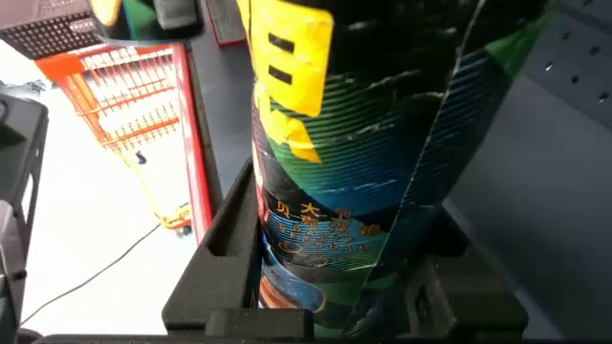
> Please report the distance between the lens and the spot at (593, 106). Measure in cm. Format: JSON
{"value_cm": 23.7}
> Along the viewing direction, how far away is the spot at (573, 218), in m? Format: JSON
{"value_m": 0.205}
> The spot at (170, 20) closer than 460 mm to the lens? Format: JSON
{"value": true}
